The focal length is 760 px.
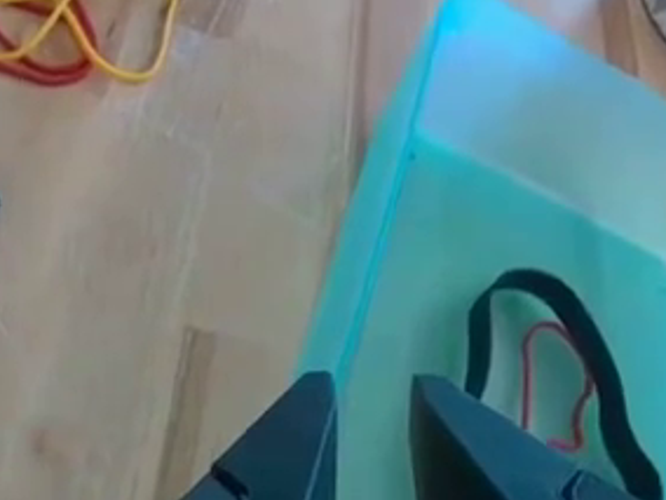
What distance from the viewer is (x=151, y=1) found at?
30.7cm

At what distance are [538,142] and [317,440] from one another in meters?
0.27

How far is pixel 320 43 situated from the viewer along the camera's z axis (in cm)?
33.4

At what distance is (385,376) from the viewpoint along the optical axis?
0.27m

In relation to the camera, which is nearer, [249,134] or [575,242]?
[249,134]

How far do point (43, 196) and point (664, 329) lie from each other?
0.863ft

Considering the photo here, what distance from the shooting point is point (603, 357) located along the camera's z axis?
0.29m

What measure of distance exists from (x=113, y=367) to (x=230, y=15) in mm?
162

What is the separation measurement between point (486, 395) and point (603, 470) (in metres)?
0.05

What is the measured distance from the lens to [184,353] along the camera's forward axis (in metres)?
0.24

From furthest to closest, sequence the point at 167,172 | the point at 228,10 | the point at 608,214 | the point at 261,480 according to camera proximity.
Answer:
the point at 608,214, the point at 228,10, the point at 167,172, the point at 261,480

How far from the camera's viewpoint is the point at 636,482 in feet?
0.90

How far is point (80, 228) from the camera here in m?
0.25

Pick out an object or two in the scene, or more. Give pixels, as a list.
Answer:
- dark band (615, 444)

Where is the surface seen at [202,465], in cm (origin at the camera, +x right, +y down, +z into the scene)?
(-3.9, 6.5, 22.8)

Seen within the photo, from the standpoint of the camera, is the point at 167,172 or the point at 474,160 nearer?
the point at 167,172

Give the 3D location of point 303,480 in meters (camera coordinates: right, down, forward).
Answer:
(-0.003, 0.022, 0.072)

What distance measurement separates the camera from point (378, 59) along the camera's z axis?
0.34m
